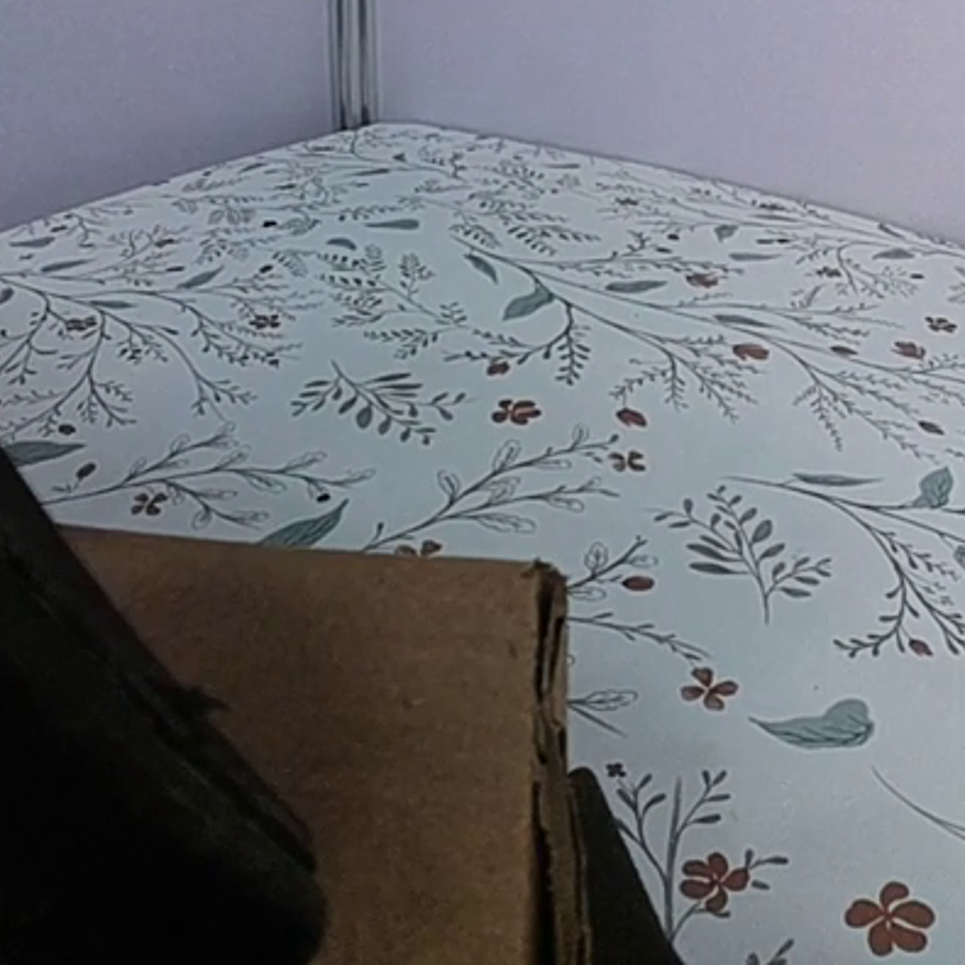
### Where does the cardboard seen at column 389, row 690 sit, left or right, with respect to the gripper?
Left

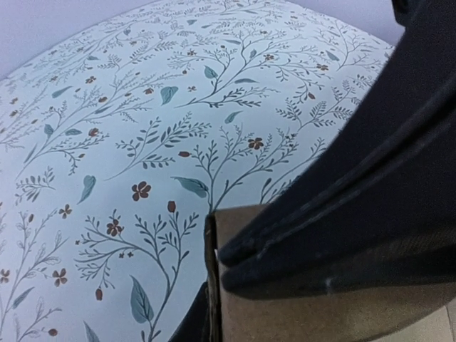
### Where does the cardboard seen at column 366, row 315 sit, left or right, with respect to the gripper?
Right

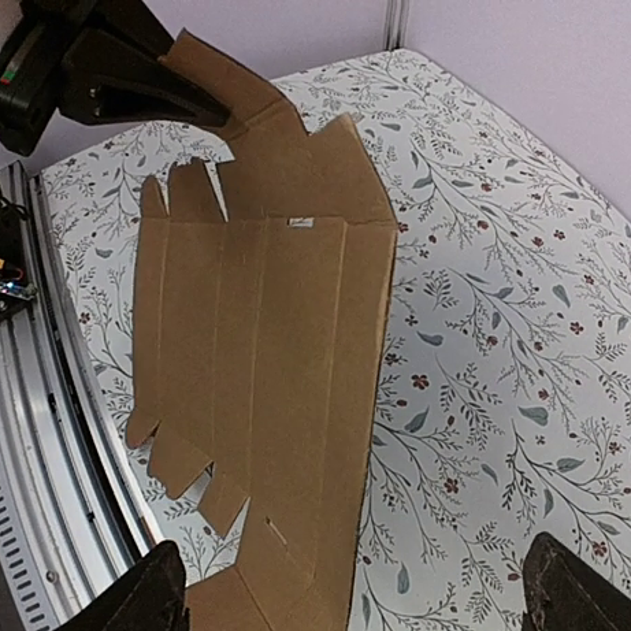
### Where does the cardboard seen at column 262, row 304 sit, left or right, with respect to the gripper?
Left

